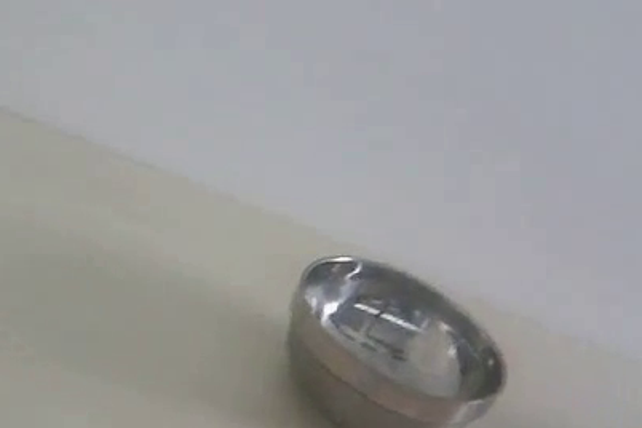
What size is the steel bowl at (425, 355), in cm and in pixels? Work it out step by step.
Real size: about 12.9 cm
Edges: (299, 282), (466, 424)
Size in pixels = sqrt((466 - 299)^2 + (424 - 282)^2) = 219 px
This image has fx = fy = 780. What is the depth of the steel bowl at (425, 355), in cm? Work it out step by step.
Distance from the camera = focal length * real size / size in pixels = 780 * 12.9 / 219 = 45.9 cm
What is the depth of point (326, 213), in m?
0.69
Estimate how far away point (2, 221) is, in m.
0.51
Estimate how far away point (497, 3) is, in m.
0.58
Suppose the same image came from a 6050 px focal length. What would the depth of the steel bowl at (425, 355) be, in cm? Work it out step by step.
Distance from the camera = focal length * real size / size in pixels = 6050 * 12.9 / 219 = 356.4 cm
